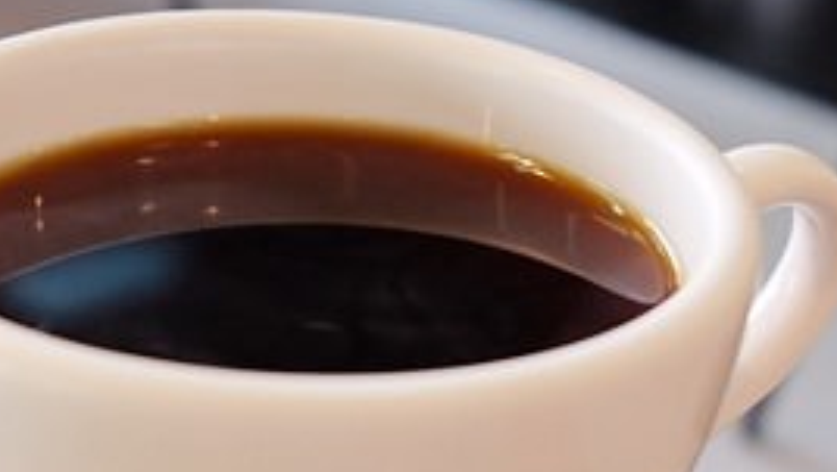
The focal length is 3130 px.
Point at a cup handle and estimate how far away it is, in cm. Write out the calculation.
Location: (794, 270)
Endpoints: (747, 411), (810, 154)
Span in the image = √((810 − 747)² + (411 − 154)²) = 265 px
True span ≈ 3.4 cm
Distance from the camera = focal length × true span ÷ span in the image = 3130 × 3.4 ÷ 265 = 40.2 cm
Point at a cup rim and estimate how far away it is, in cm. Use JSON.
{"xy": [32, 348], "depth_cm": 33.1}
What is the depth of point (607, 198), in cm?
39.6
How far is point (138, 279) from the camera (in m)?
0.380
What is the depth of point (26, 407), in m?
0.332
